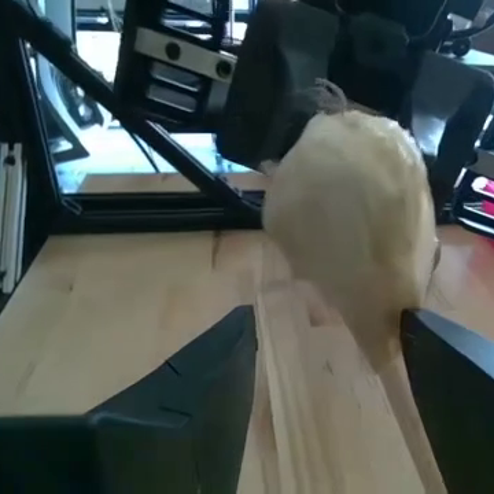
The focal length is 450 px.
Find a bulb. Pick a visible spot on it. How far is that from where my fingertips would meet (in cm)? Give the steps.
Where the fingertips would meet: at (339, 325), depth: about 10.9 cm
Bulb: at (350, 227), depth: about 10.5 cm
Forward = object depth - fingertip depth = 10.5 - 10.9 = -0.4 cm
Right of the fingertips: about 0.2 cm
Down from the fingertips: about -2.4 cm
Total distance = sqrt(forward^2 + right^2 + down^2) = sqrt((-0.4)^2 + 0.2^2 + (-2.4)^2) = 2.4 cm
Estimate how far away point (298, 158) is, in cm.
10.6
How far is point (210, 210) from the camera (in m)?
0.543
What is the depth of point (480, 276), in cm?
48.5
